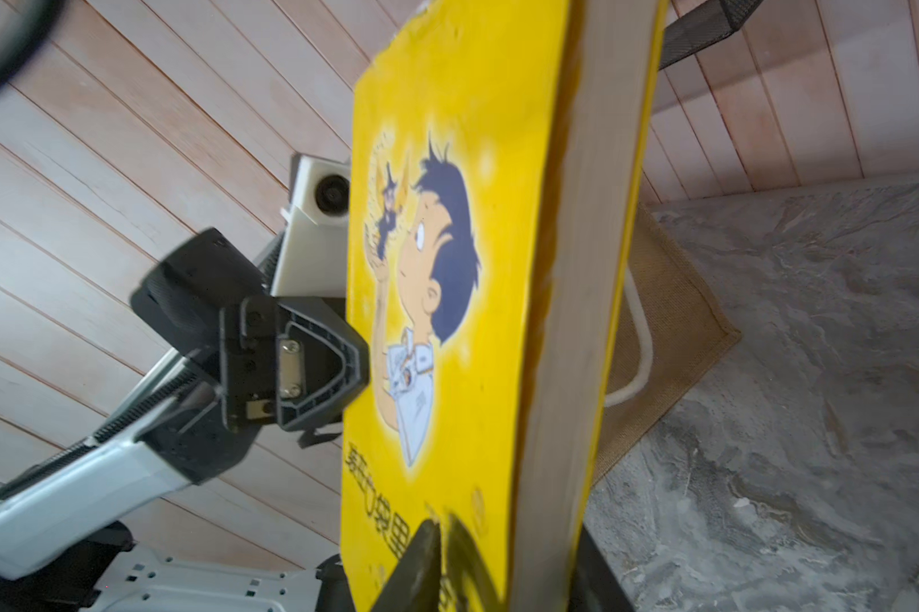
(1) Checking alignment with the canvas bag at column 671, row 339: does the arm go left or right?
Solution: right
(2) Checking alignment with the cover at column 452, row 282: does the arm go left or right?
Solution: left
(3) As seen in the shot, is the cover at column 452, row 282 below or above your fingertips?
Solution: above
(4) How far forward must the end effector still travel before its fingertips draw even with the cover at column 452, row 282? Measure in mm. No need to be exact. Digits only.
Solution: 31
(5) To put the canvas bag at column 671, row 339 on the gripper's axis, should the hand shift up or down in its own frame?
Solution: down
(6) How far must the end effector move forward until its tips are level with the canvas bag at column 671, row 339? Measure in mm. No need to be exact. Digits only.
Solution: 311
